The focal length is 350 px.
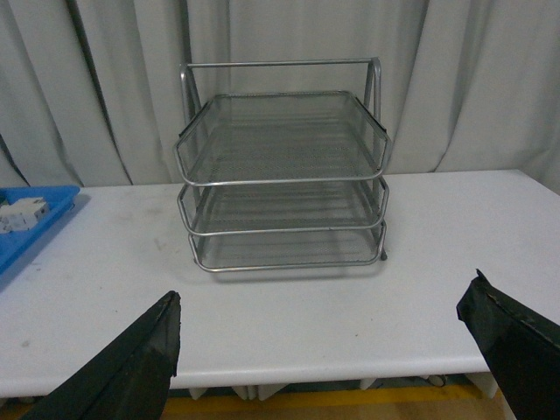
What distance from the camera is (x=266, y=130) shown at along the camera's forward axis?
703mm

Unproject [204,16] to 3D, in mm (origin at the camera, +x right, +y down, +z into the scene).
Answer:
(-127, -331, 577)

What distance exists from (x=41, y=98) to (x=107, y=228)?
0.923 ft

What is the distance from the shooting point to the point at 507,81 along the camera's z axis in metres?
0.646

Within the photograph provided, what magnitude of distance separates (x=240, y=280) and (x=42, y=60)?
51.7cm

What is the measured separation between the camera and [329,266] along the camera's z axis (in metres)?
0.489

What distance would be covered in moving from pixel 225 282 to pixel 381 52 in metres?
0.485

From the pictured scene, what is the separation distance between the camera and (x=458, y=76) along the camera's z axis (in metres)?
0.653

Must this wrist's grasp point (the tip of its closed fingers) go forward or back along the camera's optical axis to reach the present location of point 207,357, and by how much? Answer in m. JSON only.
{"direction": "forward", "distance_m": 0.286}

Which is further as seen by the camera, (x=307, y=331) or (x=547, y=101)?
(x=547, y=101)

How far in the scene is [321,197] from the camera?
2.198ft

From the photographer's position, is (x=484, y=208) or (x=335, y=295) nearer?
(x=335, y=295)

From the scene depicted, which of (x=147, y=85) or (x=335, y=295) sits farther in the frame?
(x=147, y=85)

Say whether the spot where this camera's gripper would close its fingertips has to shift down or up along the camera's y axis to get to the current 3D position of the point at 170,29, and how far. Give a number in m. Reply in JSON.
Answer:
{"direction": "up", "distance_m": 0.331}

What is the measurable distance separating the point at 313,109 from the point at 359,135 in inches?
5.17

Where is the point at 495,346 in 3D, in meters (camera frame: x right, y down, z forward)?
(0.054, 0.033, 0.087)

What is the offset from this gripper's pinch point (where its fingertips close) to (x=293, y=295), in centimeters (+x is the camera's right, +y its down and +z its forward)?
(1.0, 8.6, 36.5)

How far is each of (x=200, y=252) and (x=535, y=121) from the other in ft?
2.293

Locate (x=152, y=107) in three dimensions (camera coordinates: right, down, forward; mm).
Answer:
(-243, -204, 660)

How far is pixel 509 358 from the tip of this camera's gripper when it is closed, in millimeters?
52

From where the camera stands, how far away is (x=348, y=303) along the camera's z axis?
0.450m

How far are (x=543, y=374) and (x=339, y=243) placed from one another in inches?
19.04

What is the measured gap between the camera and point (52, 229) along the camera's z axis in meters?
0.623

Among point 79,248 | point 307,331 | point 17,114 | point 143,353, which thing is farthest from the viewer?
point 17,114

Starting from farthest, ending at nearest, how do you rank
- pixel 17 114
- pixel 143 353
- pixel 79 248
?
1. pixel 17 114
2. pixel 79 248
3. pixel 143 353

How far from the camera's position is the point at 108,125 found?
68.7cm

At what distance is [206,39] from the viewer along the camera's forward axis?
0.597 m
